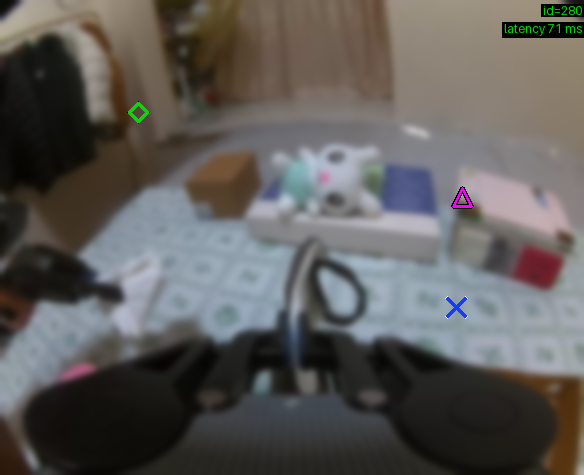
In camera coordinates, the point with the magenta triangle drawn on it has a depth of 38.8 cm.
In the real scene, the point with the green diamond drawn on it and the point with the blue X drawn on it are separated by 184.8 cm, point to point.
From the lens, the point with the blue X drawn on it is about 35.0 cm away.
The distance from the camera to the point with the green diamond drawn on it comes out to 136.3 cm.
